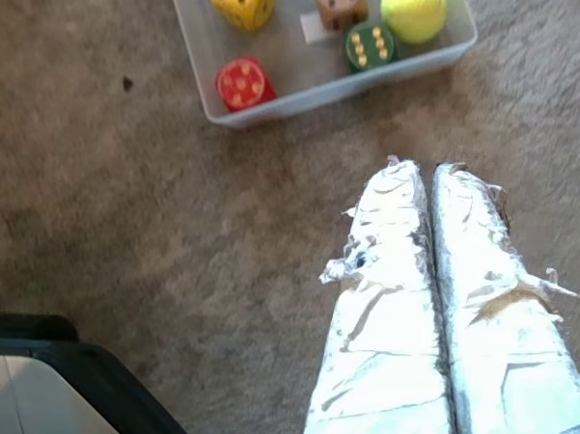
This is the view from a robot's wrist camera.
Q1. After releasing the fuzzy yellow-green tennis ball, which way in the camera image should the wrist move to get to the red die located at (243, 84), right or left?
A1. left

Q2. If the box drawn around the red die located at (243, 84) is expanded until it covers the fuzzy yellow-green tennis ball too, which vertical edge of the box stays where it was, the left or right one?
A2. left

